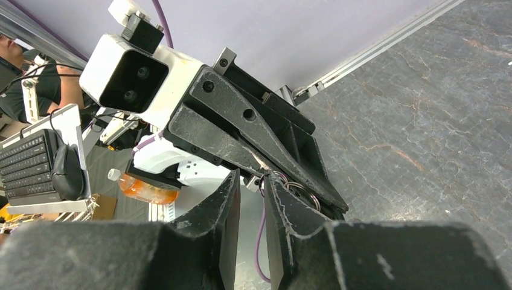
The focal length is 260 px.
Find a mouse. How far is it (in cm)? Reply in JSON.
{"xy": [66, 174], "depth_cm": 44.6}
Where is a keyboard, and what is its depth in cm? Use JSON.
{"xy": [28, 160], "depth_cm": 54.3}
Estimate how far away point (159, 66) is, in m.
0.175
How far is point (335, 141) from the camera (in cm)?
58.8
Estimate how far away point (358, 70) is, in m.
0.624
